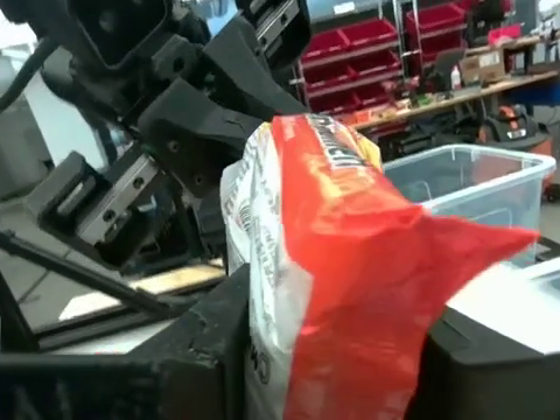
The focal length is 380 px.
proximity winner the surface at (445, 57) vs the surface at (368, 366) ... The surface at (368, 366).
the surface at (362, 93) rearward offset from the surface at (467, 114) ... 0.72 m.
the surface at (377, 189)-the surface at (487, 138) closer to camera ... The surface at (377, 189).
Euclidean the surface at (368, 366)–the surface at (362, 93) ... 4.17 m.
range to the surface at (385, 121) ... 2.92 m.
